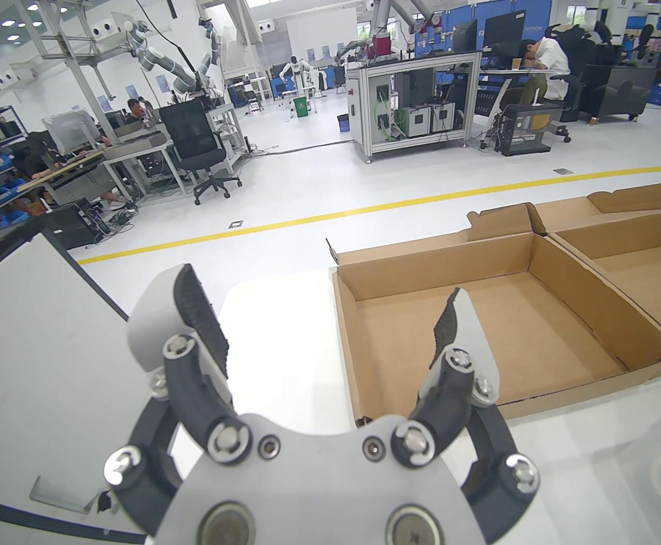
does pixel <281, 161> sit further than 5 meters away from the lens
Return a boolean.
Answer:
false
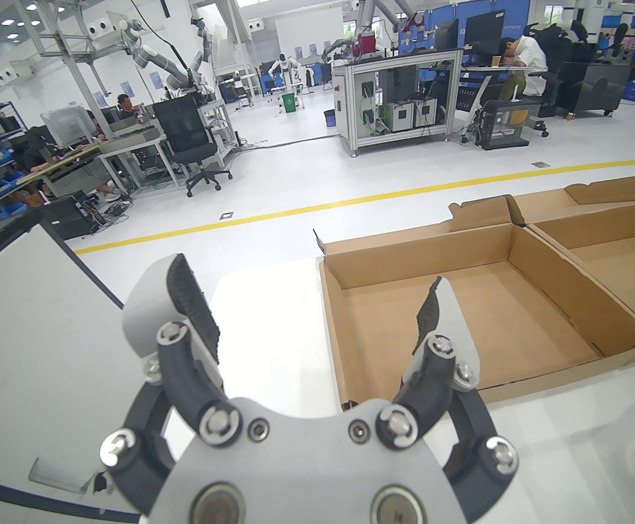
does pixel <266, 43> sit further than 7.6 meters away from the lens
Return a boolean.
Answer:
false
